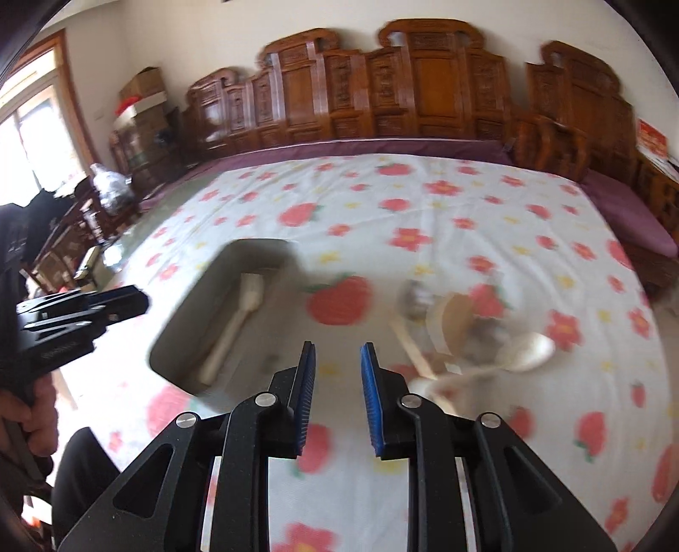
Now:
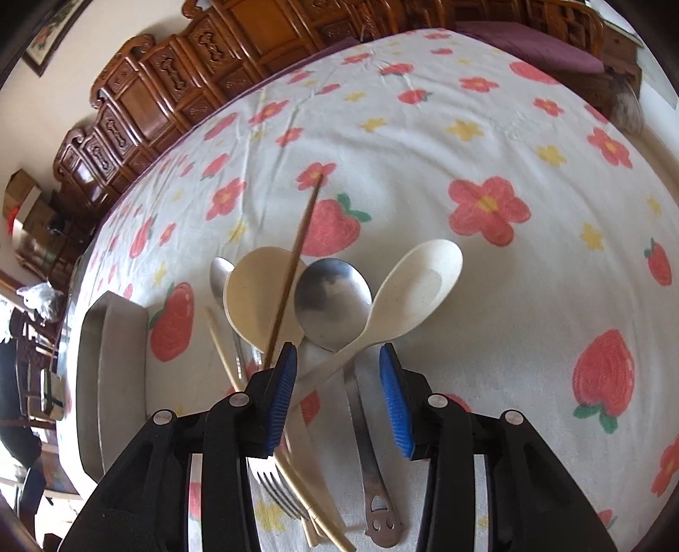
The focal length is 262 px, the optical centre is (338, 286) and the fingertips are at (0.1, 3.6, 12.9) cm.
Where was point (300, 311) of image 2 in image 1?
[469, 338]
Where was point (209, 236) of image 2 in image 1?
[391, 258]
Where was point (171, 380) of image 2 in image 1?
[328, 340]
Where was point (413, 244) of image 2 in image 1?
[528, 331]
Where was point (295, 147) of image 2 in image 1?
[469, 235]
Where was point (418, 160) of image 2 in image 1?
[539, 288]
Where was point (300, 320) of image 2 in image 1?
[468, 342]
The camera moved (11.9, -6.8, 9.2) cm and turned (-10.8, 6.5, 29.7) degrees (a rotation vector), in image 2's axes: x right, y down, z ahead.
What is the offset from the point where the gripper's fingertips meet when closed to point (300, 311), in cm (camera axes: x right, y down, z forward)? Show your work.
In image 1: (469, 338)
Lens distortion: too large to triangulate
Estimated depth ≈ 14.2 cm
Right of the camera = (x - centre x) × depth / focal length = (300 - 338) × 14.2 / 262 = -2.1 cm
Down from the camera = (y - centre y) × depth / focal length = (311 - 286) × 14.2 / 262 = 1.4 cm
From the fingertips = (right, down, depth) - fingertips = (-2.1, 1.4, 14.2) - (0.1, 3.6, 12.9) = (-2.2, -2.2, 1.3) cm
Would closing now pinch that exact spot? no
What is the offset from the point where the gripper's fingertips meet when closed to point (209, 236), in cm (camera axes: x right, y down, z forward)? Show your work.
In image 1: (391, 258)
Lens distortion: too large to triangulate
Estimated depth ≈ 23.2 cm
Right of the camera ≈ -12.6 cm
Down from the camera ≈ -4.9 cm
From the fingertips = (right, down, depth) - fingertips = (-12.6, -4.9, 23.2) - (0.1, 3.6, 12.9) = (-12.7, -8.5, 10.3) cm
Would closing now pinch that exact spot? no
